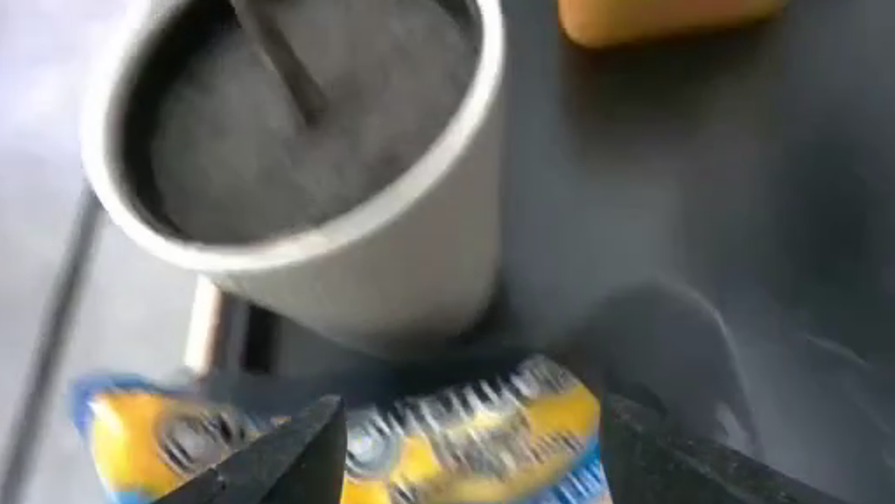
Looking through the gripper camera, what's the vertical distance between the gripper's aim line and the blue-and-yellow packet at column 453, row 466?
4.2 centimetres down
